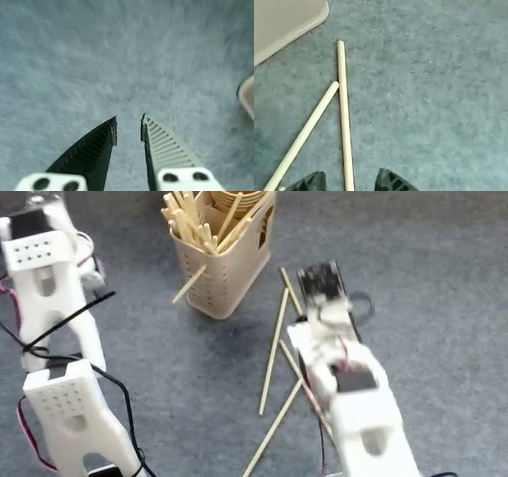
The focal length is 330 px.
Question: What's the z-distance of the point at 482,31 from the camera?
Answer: Roughly 32.3cm.

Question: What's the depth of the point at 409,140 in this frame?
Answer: About 24.7cm from the camera.

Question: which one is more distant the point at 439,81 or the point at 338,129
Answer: The farther one is the point at 439,81.

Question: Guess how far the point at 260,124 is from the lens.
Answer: Roughly 22.8cm.

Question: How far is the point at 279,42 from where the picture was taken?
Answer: About 25.8cm from the camera.

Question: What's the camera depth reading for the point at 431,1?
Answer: The camera is 32.9cm from the point at 431,1.

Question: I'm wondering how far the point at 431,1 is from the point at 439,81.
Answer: That's roughly 9.2cm.

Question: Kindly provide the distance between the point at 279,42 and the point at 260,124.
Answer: Best guess: 6.9cm.

